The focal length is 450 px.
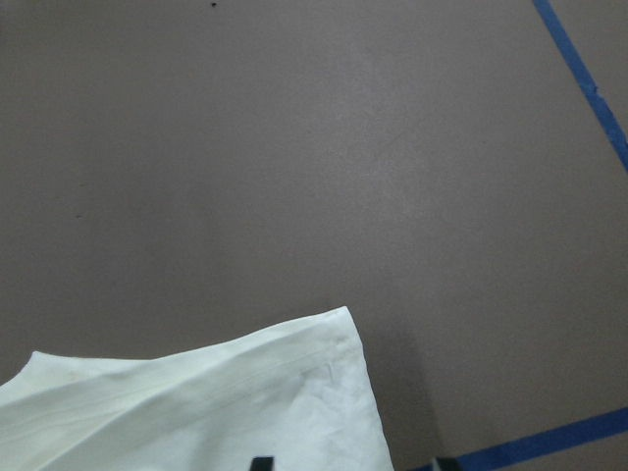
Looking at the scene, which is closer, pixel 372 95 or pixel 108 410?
pixel 108 410

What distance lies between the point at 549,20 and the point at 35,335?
37.3 centimetres

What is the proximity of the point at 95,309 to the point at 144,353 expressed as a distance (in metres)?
0.040

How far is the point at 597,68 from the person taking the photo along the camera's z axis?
0.284 meters

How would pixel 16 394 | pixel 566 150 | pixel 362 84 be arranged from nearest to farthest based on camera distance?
pixel 16 394
pixel 566 150
pixel 362 84

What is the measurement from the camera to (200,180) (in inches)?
10.98

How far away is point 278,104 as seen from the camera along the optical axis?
293mm

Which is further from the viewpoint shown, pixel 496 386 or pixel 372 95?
pixel 372 95

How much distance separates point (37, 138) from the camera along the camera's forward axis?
0.977ft

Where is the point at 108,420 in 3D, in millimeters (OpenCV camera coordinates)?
(-107, 97, 235)

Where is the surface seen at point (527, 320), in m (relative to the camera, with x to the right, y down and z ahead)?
(0.111, 0.045, 0.238)

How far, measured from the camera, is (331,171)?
274mm

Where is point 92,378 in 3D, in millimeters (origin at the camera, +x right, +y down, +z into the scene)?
(-120, 78, 244)

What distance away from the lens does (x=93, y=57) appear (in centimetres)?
31.6

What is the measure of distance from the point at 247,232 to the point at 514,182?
0.518 feet

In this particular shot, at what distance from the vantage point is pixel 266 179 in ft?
0.905

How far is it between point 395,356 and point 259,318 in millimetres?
76

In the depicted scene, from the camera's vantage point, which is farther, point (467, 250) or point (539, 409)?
point (467, 250)

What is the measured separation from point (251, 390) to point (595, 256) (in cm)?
19.7

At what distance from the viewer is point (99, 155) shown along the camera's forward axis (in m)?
0.290

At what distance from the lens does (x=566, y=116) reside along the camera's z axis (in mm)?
275

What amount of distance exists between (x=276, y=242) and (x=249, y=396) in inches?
3.33

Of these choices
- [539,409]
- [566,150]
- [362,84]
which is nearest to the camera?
[539,409]
